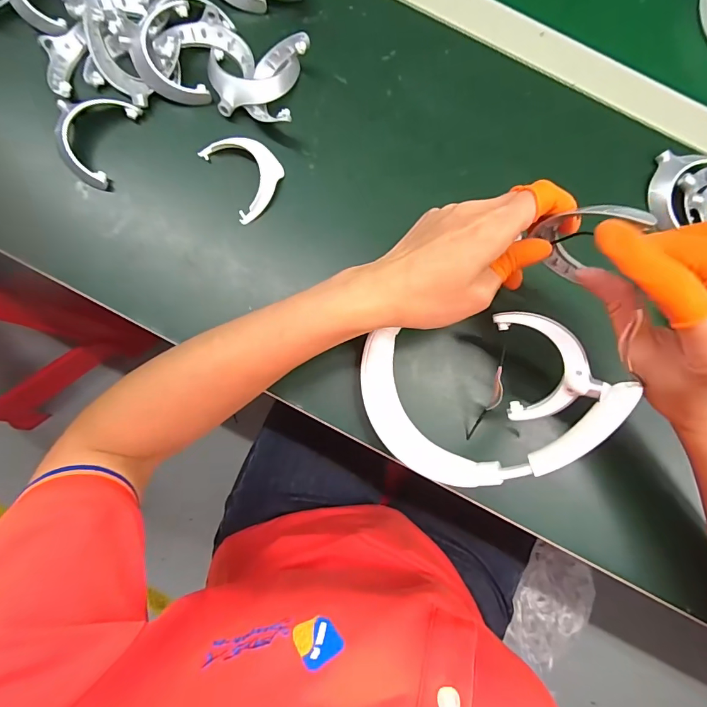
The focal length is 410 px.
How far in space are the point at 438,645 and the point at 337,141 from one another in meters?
0.36

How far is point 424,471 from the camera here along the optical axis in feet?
0.88

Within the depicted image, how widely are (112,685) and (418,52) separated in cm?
46.2

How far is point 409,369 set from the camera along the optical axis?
329 mm

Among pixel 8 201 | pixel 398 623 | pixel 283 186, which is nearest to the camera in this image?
pixel 398 623

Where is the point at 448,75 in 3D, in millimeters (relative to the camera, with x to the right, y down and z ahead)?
(82, -237, 346)

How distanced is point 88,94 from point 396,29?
10.42 inches

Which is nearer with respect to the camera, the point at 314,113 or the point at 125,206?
the point at 314,113

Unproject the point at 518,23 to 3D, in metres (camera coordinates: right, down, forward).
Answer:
(0.146, -0.289, 0.353)

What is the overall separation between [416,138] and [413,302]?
7.21 inches

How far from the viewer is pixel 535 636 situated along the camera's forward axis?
82.8 cm

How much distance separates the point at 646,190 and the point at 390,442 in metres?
0.30

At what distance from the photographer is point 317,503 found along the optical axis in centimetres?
49.1

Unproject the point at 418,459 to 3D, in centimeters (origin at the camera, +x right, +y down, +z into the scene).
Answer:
(4.4, 7.0, 27.2)

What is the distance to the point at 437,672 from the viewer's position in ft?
0.72

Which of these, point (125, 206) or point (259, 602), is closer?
point (259, 602)

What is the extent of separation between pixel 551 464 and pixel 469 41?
1.161ft

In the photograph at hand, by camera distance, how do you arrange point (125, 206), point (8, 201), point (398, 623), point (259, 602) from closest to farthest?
point (398, 623) < point (259, 602) < point (8, 201) < point (125, 206)

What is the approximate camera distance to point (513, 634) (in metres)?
0.67

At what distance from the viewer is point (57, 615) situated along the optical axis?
0.593ft

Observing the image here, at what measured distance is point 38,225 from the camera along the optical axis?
48.4cm

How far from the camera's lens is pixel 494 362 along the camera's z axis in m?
0.32

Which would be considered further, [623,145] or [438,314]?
[623,145]
